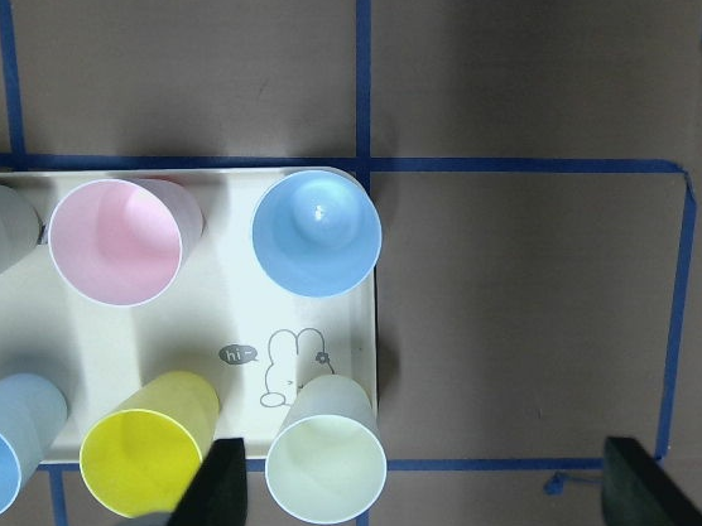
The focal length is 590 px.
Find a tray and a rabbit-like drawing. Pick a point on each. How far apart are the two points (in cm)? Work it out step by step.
Tray: pixel (222, 324), depth ≈ 44.0 cm
Rabbit-like drawing: pixel (293, 351), depth ≈ 44.6 cm
Offset across the image ≈ 5.6 cm
Depth offset = 44.6 - 44.0 = 0.6 cm
Distance = sqrt(offset across the image^2 + depth offset^2) = sqrt(5.6^2 + 0.6^2) = 5.6 cm
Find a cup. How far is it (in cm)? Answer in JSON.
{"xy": [326, 461], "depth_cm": 43.3}
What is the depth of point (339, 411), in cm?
37.4
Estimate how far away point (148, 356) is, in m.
0.44
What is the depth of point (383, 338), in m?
0.45
